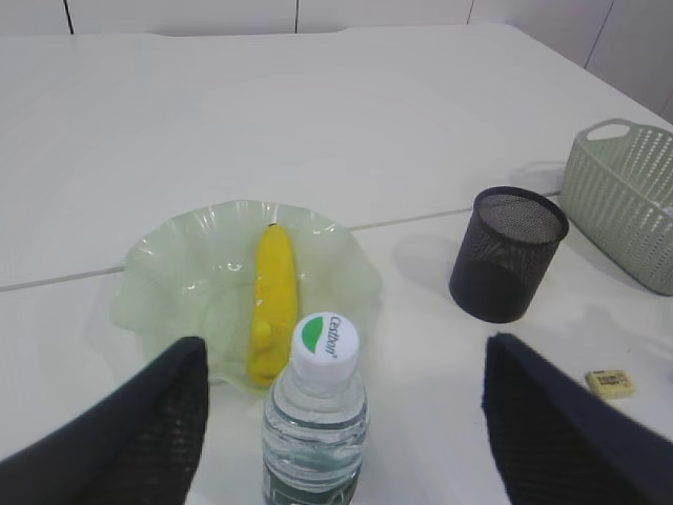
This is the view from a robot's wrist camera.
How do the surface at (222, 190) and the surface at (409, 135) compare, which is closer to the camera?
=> The surface at (222, 190).
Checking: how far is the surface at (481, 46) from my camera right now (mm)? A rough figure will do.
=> 1057 mm.
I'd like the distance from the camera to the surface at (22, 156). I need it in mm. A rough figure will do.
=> 622 mm.
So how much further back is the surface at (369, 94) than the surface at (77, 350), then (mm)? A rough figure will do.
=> 416 mm.
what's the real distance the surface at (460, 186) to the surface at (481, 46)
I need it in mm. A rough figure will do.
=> 519 mm.
